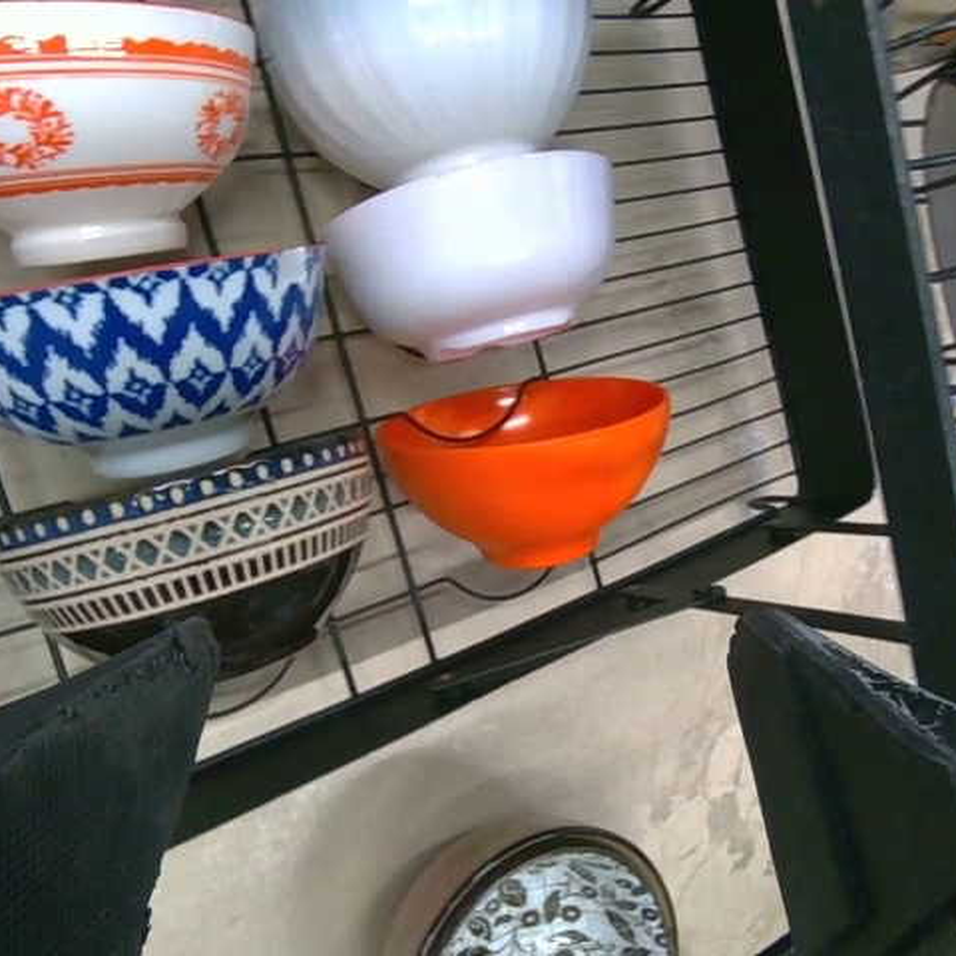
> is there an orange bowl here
yes
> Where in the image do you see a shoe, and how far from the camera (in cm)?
I can't find the shoe in this picture.
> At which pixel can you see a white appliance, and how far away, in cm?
I'd need a view that shows the white appliance, and this one doesn't.
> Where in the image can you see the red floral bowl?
(44, 120)
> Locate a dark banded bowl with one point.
(192, 548)
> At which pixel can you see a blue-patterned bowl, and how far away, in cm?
(134, 347), 21.0 cm
